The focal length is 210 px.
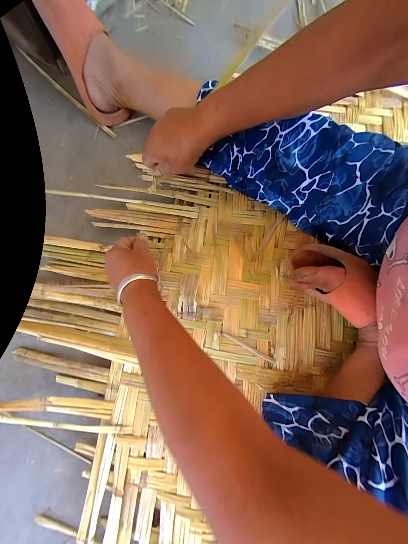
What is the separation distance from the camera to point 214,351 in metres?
0.339

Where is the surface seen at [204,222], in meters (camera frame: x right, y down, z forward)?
(0.000, -0.090, 0.387)

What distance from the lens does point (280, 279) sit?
374mm

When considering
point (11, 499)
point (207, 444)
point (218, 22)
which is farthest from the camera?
point (218, 22)

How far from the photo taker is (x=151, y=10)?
0.528 m

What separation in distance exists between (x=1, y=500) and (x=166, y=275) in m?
0.429

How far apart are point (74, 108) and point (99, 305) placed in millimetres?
449

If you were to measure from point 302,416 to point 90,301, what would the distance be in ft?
1.172

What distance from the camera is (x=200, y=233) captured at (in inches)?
15.06

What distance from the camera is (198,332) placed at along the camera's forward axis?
34.6cm

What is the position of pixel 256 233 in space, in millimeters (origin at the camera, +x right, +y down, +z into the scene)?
(96, -69, 385)

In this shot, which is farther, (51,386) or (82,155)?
(82,155)

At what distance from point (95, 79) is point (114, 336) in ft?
1.558

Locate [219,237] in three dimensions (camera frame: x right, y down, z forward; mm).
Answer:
(27, -61, 382)

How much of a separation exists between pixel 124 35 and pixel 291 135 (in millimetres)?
549

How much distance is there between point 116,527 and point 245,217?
0.497 meters

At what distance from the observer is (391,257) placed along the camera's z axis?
0.872 ft

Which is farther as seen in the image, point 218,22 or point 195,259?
point 218,22

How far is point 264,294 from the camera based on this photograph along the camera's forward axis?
1.205 ft

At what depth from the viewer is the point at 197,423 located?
147mm

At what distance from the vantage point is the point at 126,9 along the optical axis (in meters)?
0.515

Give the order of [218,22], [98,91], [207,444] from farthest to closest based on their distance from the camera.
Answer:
1. [218,22]
2. [98,91]
3. [207,444]
